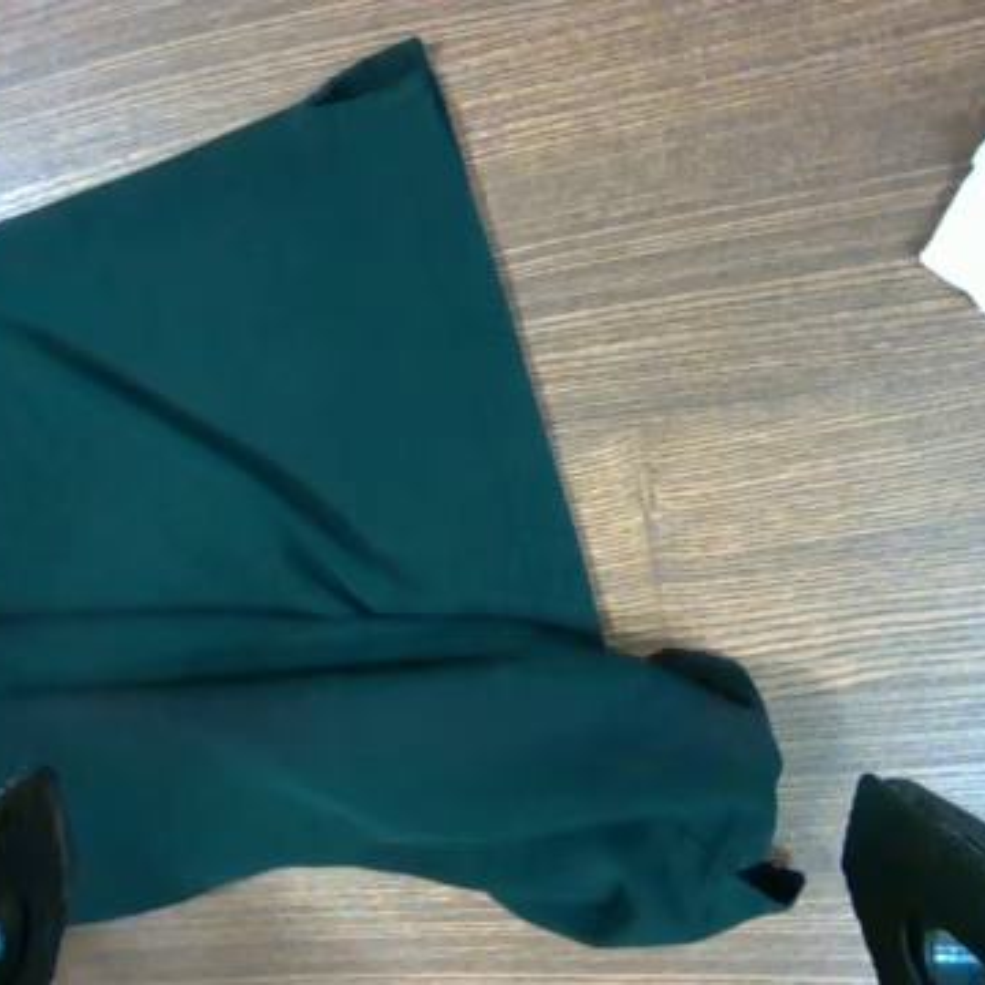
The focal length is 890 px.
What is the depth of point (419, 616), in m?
0.327
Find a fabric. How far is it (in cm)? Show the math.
Pixel: (88, 504)
Endpoints: (187, 153), (203, 889)
Size in pixels = √((203 - 187)² + (889 - 153)²) = 736 px
Actual size ≈ 28.6 cm
Distance from the camera = focal length × actual size / size in pixels = 890 × 28.6 / 736 = 34.6 cm
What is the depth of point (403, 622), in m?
0.328
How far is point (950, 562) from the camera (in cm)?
29.5
